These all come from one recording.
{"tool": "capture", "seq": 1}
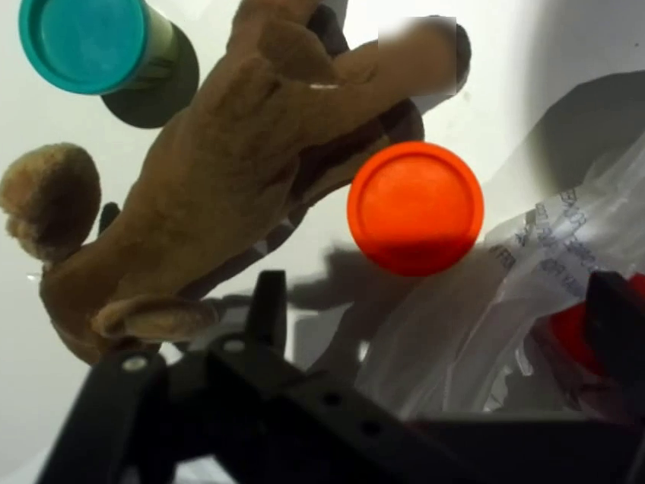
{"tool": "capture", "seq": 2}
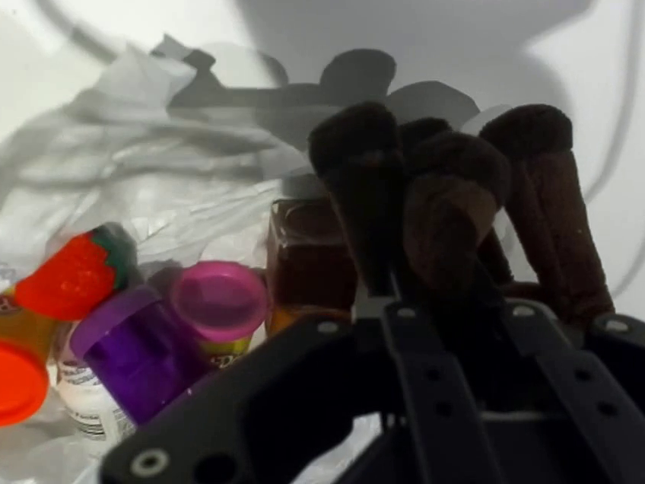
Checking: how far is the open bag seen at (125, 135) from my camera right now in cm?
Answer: 23.4
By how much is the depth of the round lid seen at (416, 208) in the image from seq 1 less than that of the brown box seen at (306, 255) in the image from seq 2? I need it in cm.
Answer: 5.9
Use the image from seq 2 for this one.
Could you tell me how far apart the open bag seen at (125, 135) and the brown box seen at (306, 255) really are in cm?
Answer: 9.7
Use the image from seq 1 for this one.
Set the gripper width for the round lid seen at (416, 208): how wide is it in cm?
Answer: 5.1
